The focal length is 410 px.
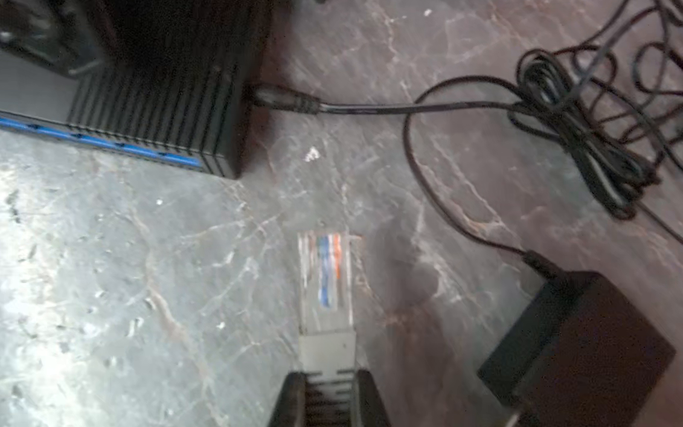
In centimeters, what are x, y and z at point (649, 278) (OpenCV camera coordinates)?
(12.3, 2.3, 17.4)

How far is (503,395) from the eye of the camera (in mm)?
145

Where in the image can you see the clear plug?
[325, 275]

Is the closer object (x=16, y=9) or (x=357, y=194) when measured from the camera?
(x=16, y=9)

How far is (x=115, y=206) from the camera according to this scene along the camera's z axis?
0.145 m

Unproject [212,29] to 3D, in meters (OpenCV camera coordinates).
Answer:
(-0.045, -0.060, 0.133)

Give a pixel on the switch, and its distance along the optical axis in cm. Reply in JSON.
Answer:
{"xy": [156, 102], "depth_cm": 12.7}

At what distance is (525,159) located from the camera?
0.172 metres

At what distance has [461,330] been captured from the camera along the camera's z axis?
0.159 metres

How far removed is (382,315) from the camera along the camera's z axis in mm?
155

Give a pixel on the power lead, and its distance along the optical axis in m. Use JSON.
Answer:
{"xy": [280, 99], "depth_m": 0.146}

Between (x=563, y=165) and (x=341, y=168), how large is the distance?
0.094 m

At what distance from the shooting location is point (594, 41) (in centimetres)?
18.6

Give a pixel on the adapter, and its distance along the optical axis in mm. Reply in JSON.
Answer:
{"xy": [576, 365], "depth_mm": 138}

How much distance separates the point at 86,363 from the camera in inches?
5.42

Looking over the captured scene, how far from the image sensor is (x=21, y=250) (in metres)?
0.138

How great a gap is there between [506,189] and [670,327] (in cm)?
8.0

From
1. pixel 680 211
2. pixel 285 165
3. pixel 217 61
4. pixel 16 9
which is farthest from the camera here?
pixel 680 211

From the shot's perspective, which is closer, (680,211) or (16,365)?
(16,365)

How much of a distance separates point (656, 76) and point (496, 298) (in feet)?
0.413

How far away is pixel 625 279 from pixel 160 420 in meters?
0.181
